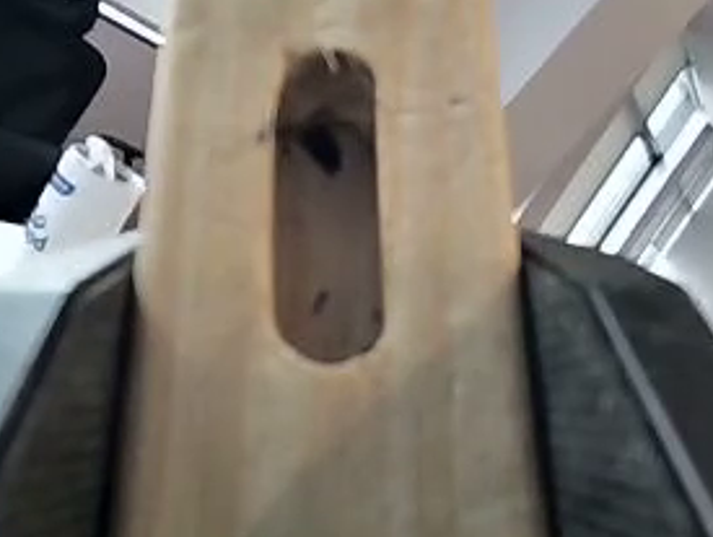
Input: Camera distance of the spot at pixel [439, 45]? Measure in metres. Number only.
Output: 0.087
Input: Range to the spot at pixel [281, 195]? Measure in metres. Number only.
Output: 0.084
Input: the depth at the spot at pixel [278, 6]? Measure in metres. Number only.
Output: 0.087
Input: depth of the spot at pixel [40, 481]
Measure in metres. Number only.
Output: 0.060
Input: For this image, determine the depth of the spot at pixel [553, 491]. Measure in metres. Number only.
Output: 0.074
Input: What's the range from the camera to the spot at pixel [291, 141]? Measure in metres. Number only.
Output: 0.087
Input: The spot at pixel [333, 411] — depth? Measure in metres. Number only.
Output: 0.074
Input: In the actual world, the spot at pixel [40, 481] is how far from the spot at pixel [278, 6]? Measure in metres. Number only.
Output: 0.056
